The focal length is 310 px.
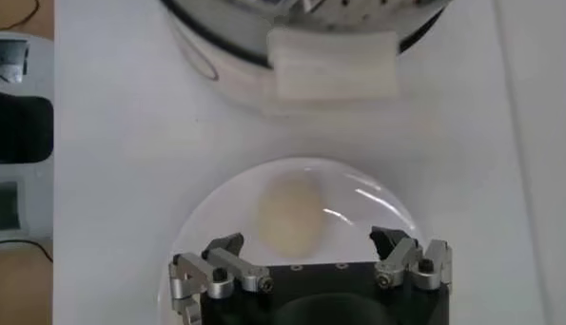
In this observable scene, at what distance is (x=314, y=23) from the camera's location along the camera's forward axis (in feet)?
0.627

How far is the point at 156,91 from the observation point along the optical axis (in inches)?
14.88

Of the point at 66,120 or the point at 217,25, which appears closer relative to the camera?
the point at 217,25

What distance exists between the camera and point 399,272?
148mm

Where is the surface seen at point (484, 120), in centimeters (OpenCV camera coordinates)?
(29.0, -6.1, 43.9)

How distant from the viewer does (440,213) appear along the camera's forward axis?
0.408 meters

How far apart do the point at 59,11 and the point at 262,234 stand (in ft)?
1.157

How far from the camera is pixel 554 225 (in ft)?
1.407

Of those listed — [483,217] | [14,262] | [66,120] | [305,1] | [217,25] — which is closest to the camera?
[305,1]

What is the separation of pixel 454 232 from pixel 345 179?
0.168m

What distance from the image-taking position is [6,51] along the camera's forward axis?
0.855m

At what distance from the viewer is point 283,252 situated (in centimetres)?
36.6

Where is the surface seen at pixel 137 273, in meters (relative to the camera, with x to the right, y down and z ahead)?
(-0.159, 0.121, 0.345)

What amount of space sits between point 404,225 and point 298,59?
0.896 feet

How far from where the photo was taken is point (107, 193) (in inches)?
13.88

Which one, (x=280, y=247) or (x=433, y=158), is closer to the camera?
(x=280, y=247)

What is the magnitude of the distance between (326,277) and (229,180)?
0.737 ft

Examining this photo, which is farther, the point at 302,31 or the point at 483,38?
the point at 483,38

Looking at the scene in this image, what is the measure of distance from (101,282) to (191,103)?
223 mm

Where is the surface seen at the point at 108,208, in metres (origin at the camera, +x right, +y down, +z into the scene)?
(-0.193, 0.051, 0.351)

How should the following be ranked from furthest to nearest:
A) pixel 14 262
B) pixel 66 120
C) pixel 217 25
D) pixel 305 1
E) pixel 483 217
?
pixel 14 262 > pixel 483 217 > pixel 66 120 > pixel 217 25 > pixel 305 1

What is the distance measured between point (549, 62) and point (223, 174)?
517mm

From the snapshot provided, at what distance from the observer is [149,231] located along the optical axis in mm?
353
